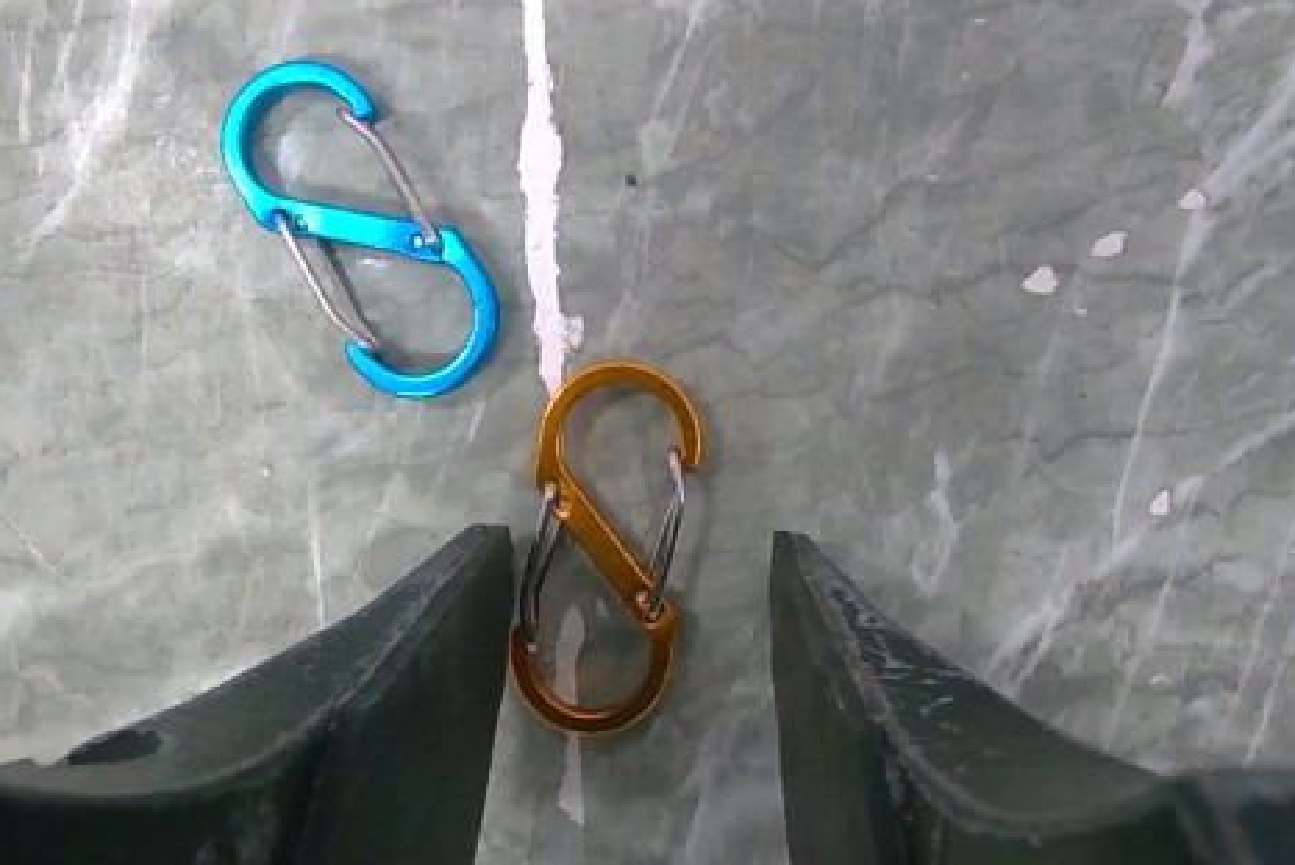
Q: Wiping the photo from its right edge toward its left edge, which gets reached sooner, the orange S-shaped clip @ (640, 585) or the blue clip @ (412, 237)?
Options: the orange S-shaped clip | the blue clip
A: the orange S-shaped clip
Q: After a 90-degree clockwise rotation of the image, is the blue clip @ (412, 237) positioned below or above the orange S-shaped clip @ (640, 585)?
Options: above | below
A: above
